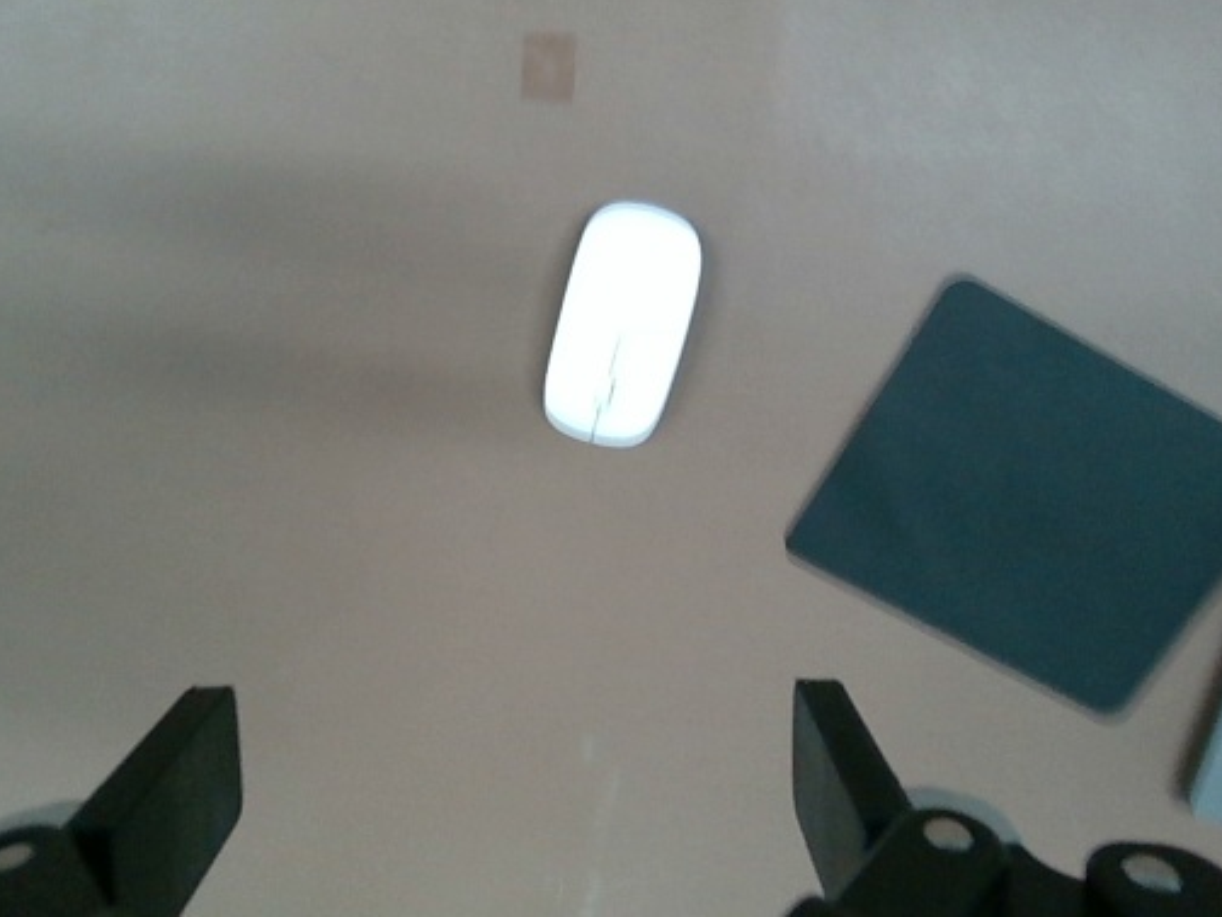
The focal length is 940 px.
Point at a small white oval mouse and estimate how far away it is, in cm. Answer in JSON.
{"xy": [634, 280], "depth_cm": 43.3}
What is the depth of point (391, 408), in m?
0.465
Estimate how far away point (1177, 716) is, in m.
0.487
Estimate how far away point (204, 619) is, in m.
0.492
